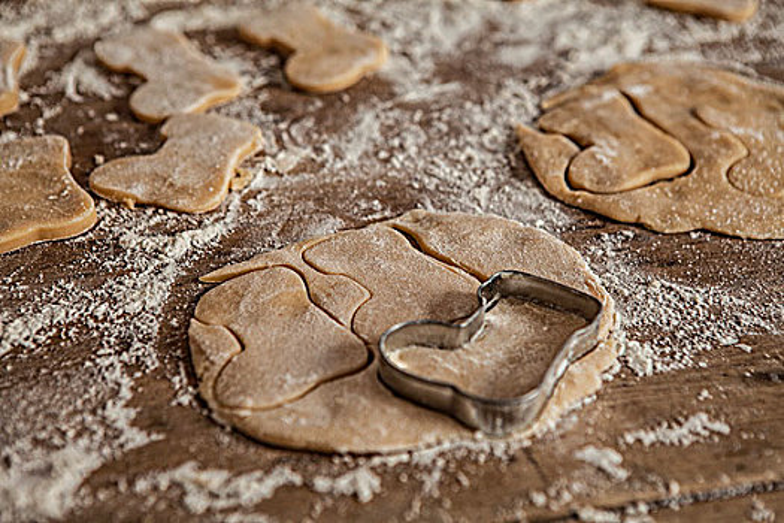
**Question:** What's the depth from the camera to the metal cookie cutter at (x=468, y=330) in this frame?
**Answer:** 42 centimeters

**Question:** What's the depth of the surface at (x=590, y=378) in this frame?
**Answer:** 42 centimeters

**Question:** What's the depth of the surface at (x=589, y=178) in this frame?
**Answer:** 52 centimeters

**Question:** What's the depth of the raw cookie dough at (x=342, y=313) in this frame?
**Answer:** 44 centimeters

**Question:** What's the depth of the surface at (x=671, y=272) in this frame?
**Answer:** 48 centimeters

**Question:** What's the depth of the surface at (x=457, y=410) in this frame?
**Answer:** 40 centimeters

